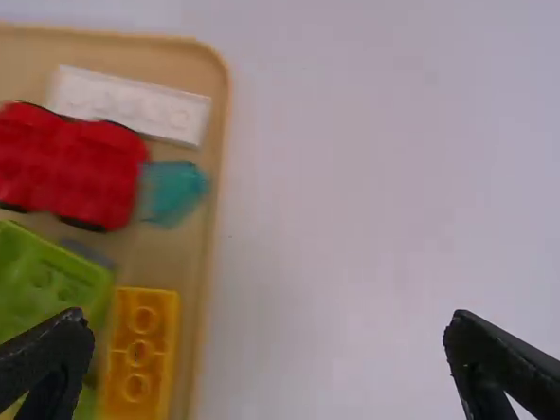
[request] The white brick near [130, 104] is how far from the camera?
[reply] 0.223 metres
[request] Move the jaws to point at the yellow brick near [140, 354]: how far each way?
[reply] 0.063 metres to the left, then 0.081 metres down
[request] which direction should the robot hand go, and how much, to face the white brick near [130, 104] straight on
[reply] 0.082 metres to the left, then 0.024 metres up
